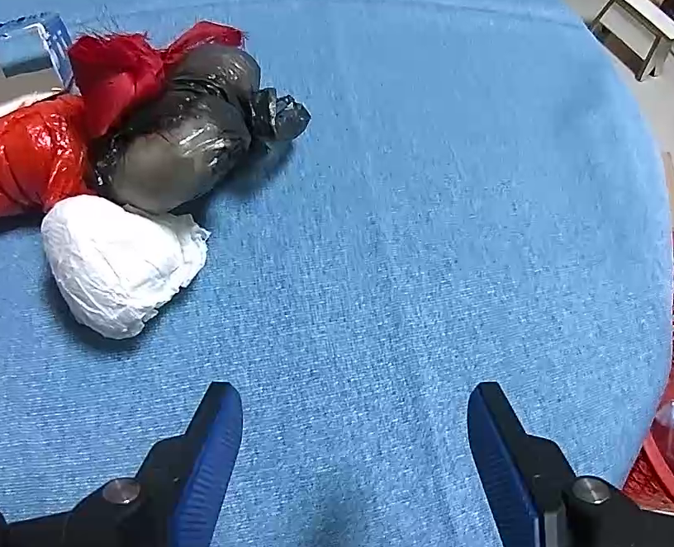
Distance of the white bag from the lens?
It's roughly 0.175 meters from the lens.
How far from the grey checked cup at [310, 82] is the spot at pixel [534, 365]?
No grey checked cup in view, so I can't say.
Can you tell if the round blue table at [394, 110] is closer to the camera than the spot at pixel [519, 12]?
yes
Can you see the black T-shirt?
no
Is a black bag visible?
yes
What's the z-distance of the spot at pixel [471, 175] from the camera?
Depth: 0.266 meters.
Where in the image do you see a red bag, and how far from the camera (in metres)?
[30, 153], 0.183 meters
